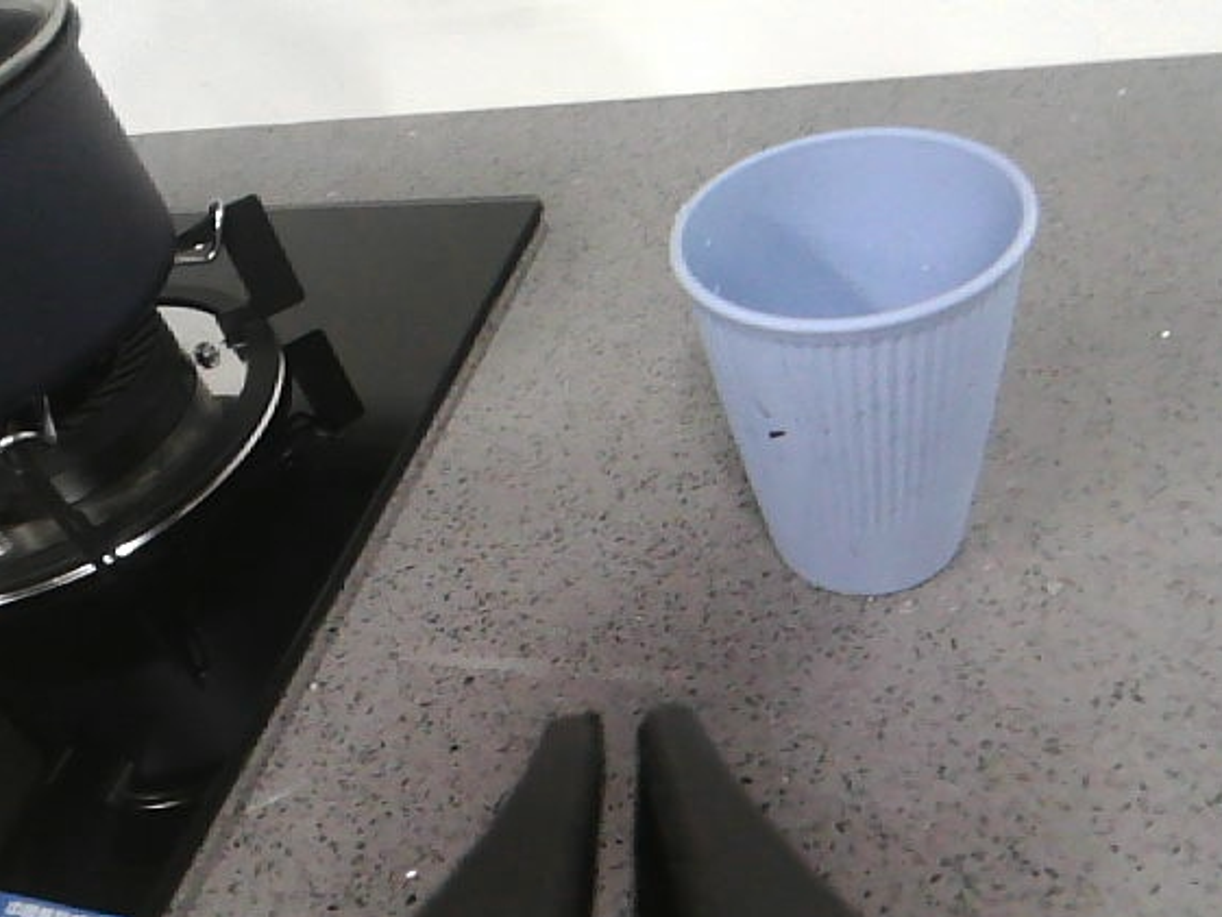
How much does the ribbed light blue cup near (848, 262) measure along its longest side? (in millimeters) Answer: 118 millimeters or so.
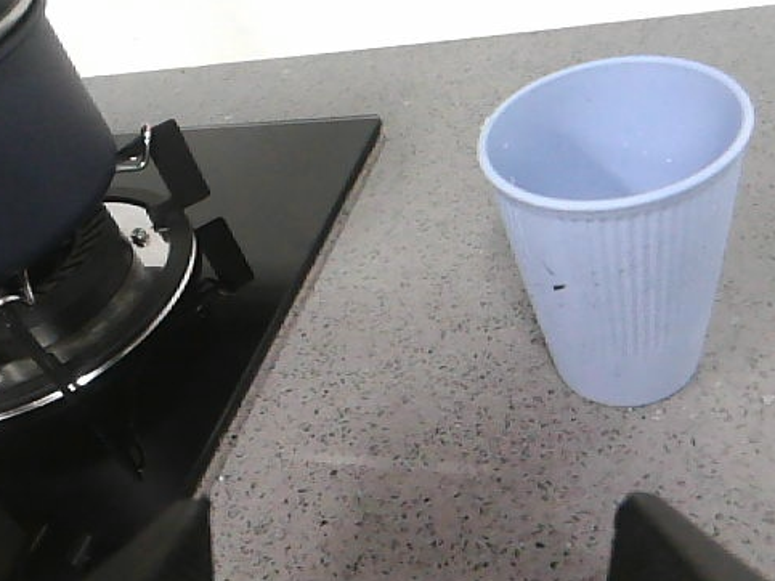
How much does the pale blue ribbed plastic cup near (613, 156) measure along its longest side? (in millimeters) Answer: 119 millimeters or so.
